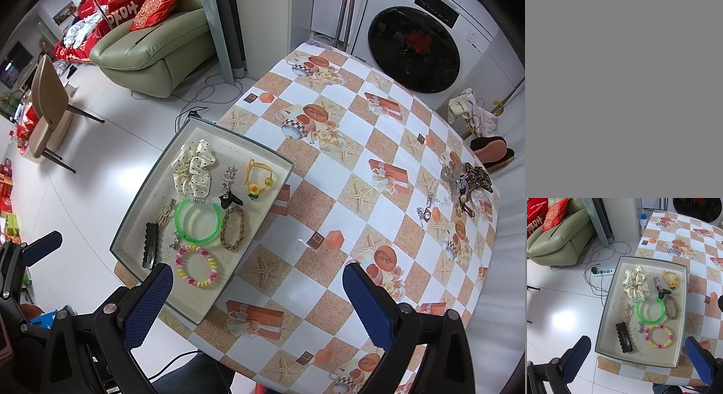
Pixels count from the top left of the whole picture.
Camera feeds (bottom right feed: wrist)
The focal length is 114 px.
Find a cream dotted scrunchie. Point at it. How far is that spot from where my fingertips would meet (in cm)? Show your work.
Where the fingertips would meet: at (637, 333), depth ≈ 13.1 cm
Cream dotted scrunchie: at (635, 283), depth ≈ 30.3 cm
Forward = object depth - fingertip depth = 30.3 - 13.1 = 17.2 cm
Right of the fingertips ≈ -0.5 cm
Down from the fingertips ≈ -9.0 cm
Total distance = √(forward² + right² + down²) = √(17.2² + (-0.5)² + (-9.0)²) = 19.4 cm
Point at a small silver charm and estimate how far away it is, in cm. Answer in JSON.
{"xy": [640, 326], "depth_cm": 29.6}
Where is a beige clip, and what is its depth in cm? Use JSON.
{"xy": [626, 315], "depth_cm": 30.3}
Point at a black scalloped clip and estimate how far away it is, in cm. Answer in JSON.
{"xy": [625, 337], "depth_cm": 28.5}
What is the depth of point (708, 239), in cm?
38.3
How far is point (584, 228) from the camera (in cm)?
76.1
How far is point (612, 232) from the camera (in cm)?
99.4
